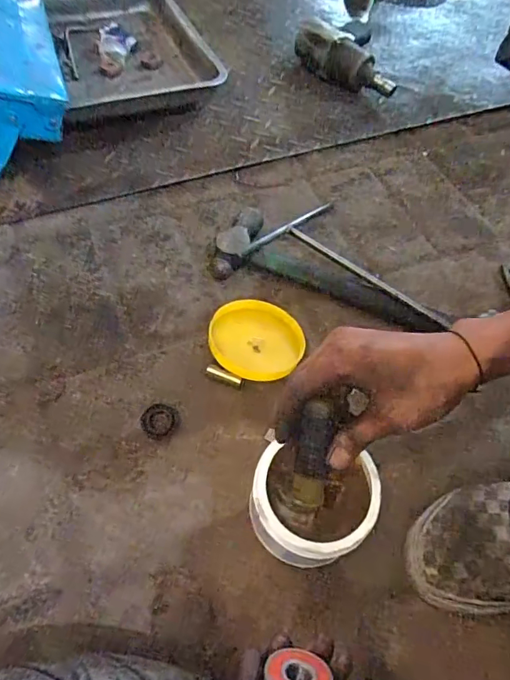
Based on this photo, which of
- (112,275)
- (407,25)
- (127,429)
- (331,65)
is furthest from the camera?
(407,25)

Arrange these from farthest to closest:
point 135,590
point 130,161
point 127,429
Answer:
point 130,161, point 127,429, point 135,590

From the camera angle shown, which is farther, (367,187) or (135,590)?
(367,187)

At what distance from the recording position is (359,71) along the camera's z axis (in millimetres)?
792

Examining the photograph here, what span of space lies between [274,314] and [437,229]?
29.4 centimetres

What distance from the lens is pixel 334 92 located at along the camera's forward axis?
0.796m

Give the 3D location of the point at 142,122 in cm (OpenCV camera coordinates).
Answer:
(-16.6, -32.1, 69.2)

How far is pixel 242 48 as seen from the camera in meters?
0.863

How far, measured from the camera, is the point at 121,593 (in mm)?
400

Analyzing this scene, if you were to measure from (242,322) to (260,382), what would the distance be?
7.9cm

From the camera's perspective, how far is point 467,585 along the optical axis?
15.33 inches

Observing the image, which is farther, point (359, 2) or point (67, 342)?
point (359, 2)

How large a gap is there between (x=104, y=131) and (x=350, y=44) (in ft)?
1.465

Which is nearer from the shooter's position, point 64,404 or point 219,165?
point 64,404

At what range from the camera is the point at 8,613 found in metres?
0.385

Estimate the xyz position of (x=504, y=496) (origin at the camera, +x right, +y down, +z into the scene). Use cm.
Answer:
(22.9, 14.3, 42.9)

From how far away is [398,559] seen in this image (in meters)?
0.428

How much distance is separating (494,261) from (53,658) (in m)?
0.666

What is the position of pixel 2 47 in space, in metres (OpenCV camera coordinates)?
(-0.282, -0.327, 0.524)

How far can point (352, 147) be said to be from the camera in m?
0.752

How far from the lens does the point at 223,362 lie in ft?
1.629

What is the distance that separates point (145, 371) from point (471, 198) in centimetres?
55.4

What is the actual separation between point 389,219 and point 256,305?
25.8 centimetres
